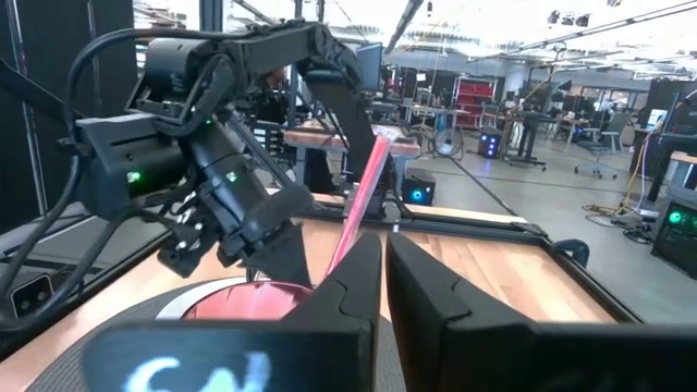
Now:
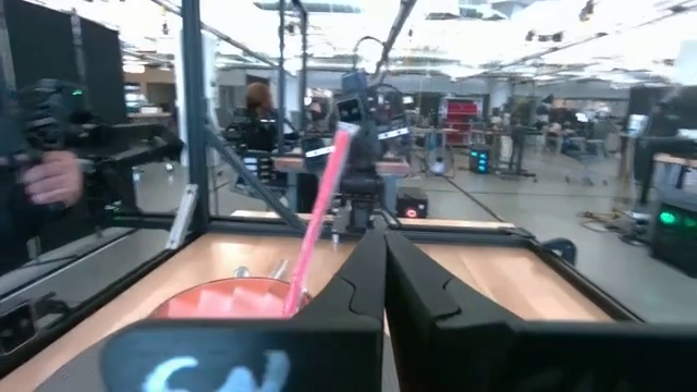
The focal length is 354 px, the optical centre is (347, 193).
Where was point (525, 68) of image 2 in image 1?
[545, 52]
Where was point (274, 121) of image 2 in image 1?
[286, 92]
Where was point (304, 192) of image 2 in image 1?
[311, 167]
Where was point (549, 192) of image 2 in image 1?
[556, 181]
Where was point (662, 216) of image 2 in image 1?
[671, 215]
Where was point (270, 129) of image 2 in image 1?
[281, 100]
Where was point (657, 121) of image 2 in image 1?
[677, 117]
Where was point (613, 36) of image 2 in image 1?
[641, 24]
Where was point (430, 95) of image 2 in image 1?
[445, 74]
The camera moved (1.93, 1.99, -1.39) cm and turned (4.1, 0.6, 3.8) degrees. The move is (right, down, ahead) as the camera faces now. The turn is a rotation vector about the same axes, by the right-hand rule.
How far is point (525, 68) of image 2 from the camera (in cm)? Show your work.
Same point in image 1: (545, 52)
Lens distortion: small
Without the rotation = (545, 52) rotated by (-4.1, -0.6, -3.8) degrees = (526, 69)
Shift in x = 526 - 525 = 1 px, too small to triangulate
Depth by eye ≈ 464.2 cm
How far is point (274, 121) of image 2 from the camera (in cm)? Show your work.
Same point in image 1: (286, 92)
Lens distortion: small
Without the rotation = (286, 92) rotated by (-4.1, -0.6, -3.8) degrees = (278, 123)
Shift in x = 278 - 274 = 4 px, too small to triangulate
Depth by eye ≈ 258.2 cm
